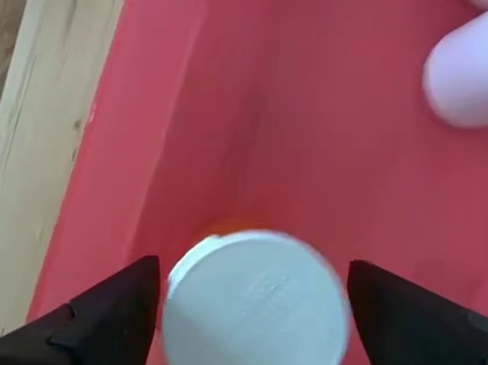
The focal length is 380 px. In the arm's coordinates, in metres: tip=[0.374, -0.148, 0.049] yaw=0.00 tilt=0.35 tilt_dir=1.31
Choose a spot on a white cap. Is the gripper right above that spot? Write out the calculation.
White cap: pixel (256, 321)
Going straight down, the gripper lands at: (260, 279)
Gap right in the image: about -0.004 m
Gap up in the image: about -0.007 m
Image right, in the arm's axes = (cos(yaw), sin(yaw)) = (cos(0.00), sin(0.00)) = (1.000, 0.000)
Image up, in the arm's axes = (-sin(yaw), cos(yaw)) = (0.000, 1.000)
Move = gap right * image right + gap up * image up = -0.004 * (1.000, 0.000) + (-0.007) * (0.000, 1.000) = (-0.004, -0.007) m
Goal = tip + move = (0.374, -0.148) + (-0.004, -0.007) = (0.370, -0.155) m
Distance to move = sqrt((-0.004)^2 + (-0.007)^2) = 0.008 m
Lined up (within 0.02 m)? 0.008 < 0.02, so yes
